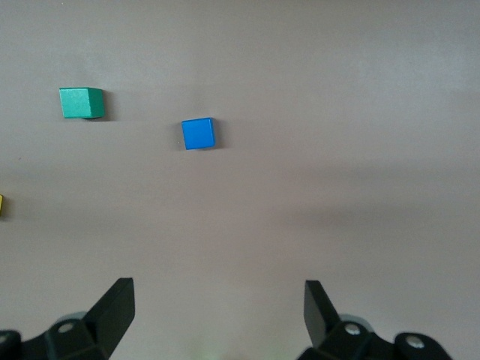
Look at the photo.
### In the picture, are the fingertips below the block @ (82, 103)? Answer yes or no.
Yes.

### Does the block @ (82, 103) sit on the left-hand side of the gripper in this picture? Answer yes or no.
Yes.

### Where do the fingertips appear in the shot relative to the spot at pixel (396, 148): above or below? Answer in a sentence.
In the shot, the fingertips are below the spot at pixel (396, 148).

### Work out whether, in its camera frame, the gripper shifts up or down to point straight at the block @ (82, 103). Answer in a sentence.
Per the wrist feed, pointing the jaws at the block @ (82, 103) needs a move up.

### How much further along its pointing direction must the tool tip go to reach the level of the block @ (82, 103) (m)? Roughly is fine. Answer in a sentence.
The forward distance from the fingertips along the tool axis to the block @ (82, 103) is 0.34 metres.

